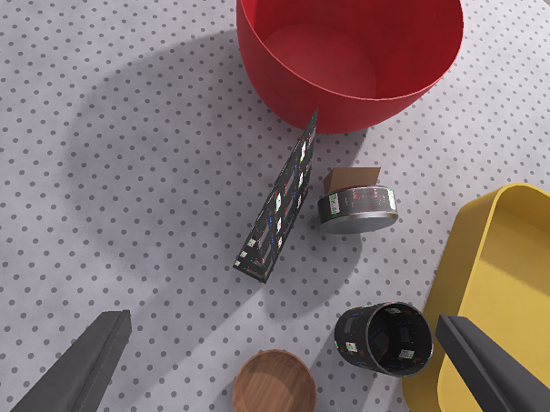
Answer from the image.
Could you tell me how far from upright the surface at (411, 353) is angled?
1°

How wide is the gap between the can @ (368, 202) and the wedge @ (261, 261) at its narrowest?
0.02 metres

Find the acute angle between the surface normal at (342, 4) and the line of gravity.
66°

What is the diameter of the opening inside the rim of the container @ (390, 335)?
0.06 metres

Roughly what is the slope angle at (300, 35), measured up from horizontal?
0°

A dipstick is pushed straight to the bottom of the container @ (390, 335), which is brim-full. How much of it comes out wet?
0.08 metres

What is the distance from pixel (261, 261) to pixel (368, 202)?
0.13 metres

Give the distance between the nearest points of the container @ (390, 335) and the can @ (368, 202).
0.08 metres

